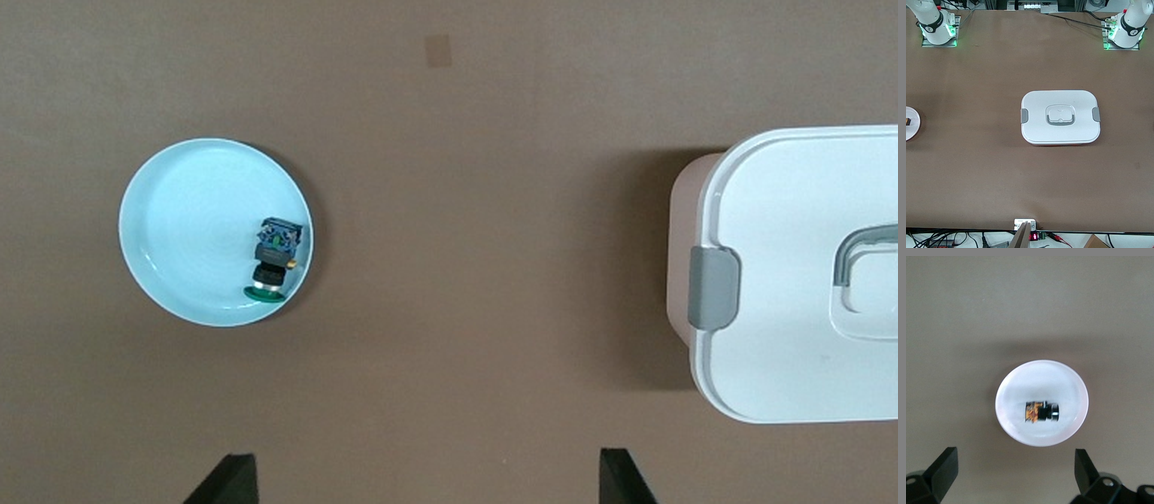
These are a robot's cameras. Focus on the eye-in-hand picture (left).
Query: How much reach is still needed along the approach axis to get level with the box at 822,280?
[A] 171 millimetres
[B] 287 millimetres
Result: B
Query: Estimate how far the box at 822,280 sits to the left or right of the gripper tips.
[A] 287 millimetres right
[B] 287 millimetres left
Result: A
